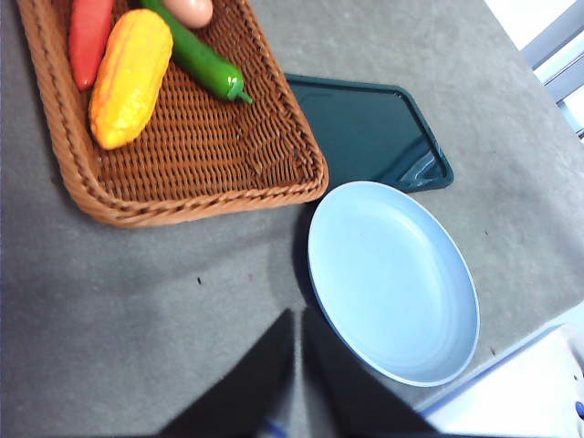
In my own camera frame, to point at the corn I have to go up.
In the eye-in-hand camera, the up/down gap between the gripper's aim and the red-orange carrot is 9.2 centimeters up.
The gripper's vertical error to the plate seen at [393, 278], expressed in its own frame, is 13.2 centimeters down.
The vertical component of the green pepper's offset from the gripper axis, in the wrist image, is 7.5 centimeters up.
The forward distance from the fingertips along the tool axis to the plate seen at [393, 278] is 26.7 centimeters.
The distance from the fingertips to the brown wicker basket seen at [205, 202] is 17.0 centimeters.
